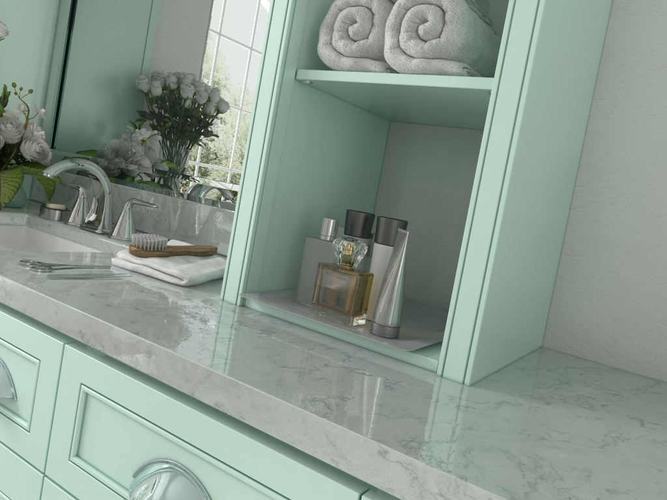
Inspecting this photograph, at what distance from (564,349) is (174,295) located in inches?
30.7

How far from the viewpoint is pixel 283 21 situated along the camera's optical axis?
1045mm

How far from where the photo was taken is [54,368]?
0.89m

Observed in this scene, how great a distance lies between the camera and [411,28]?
0.95 m

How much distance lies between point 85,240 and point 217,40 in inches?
27.9

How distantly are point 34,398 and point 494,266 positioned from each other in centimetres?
75

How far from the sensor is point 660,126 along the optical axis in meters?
1.10

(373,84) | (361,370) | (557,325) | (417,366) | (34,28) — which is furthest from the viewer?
(34,28)

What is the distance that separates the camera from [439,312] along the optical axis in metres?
1.26

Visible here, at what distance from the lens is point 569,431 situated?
0.72 m

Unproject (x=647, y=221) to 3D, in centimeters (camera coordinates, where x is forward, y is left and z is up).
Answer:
(110, -60, 1)

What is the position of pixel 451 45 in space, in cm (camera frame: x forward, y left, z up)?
(93, -19, 29)

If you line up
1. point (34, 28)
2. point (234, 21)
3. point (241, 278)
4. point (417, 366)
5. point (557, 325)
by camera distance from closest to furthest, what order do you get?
point (417, 366), point (241, 278), point (557, 325), point (234, 21), point (34, 28)

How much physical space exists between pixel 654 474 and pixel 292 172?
759 mm

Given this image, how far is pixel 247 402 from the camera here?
674 millimetres

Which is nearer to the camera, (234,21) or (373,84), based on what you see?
(373,84)

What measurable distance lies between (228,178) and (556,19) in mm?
1064

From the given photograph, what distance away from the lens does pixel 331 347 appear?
0.90m

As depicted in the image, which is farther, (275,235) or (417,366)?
(275,235)

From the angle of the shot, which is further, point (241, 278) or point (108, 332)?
point (241, 278)

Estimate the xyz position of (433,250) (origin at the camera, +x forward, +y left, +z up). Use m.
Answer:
(1.34, -0.23, -0.06)

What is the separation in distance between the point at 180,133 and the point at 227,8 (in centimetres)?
40

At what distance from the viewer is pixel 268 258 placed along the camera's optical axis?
3.65ft
